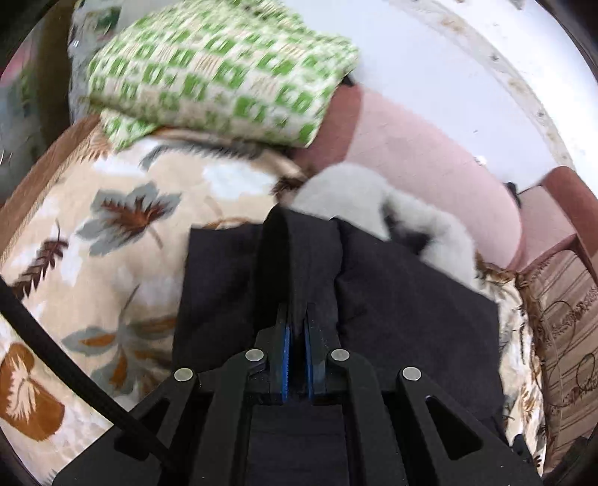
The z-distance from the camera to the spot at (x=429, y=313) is 6.9 inches.
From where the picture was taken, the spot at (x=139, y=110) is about 10.8 inches away.
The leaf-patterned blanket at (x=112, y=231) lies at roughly 8.8 inches from the camera.
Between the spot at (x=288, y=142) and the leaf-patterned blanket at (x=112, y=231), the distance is 10.7 inches.
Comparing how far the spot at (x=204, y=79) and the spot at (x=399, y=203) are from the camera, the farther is the spot at (x=399, y=203).
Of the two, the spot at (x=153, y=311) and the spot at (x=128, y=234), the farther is the spot at (x=128, y=234).
